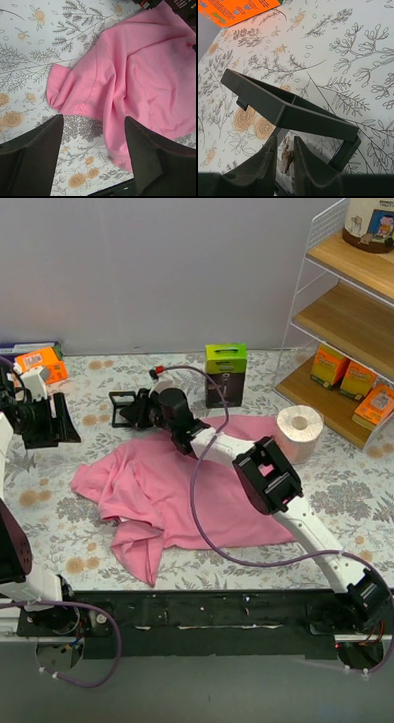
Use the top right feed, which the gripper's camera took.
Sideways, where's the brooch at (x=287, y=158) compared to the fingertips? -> Right 0.2 centimeters.
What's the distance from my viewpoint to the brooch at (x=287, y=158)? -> 15.0 centimeters.
